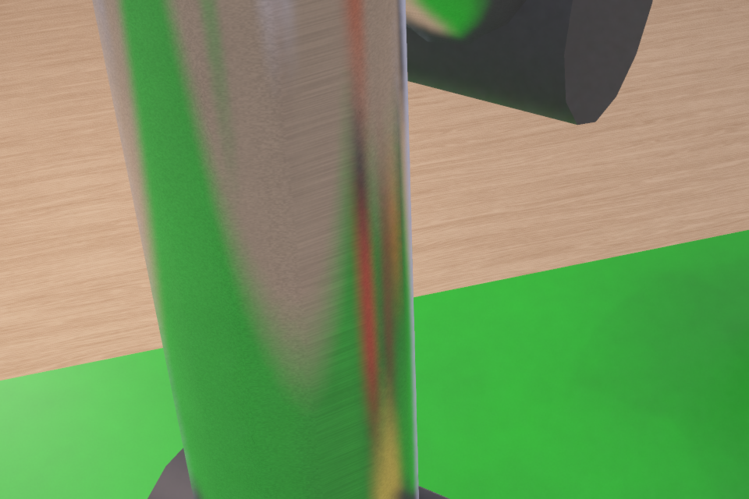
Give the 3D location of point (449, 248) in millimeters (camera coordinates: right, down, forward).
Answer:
(116, -2, 1860)

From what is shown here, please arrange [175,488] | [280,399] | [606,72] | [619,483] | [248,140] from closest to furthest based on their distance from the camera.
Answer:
[248,140] < [280,399] < [175,488] < [606,72] < [619,483]

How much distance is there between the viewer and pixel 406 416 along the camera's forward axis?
38.5 centimetres

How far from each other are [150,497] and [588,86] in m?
0.23

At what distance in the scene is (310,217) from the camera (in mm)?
309

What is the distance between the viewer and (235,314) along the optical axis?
1.073ft

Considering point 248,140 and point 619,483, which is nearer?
point 248,140

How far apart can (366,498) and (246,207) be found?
12.5 centimetres

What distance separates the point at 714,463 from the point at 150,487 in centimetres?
30.3

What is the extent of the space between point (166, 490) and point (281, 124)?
0.20 meters

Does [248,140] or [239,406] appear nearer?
[248,140]

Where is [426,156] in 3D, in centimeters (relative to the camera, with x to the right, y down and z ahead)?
(9.0, -16.1, 207.2)

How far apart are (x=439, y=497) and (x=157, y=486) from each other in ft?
0.35

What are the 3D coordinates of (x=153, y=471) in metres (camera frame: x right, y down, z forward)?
(-0.120, 0.121, 0.652)

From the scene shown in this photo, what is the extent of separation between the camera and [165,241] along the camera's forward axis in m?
0.32

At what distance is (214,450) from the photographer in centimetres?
36.9

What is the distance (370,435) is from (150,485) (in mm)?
308

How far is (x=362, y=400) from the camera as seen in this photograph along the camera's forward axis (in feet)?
1.17

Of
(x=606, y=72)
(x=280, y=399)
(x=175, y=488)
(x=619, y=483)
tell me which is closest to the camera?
(x=280, y=399)

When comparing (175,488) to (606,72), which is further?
(606,72)

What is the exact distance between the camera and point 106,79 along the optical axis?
91.60 inches

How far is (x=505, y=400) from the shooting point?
0.69 meters

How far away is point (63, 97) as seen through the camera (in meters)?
2.27
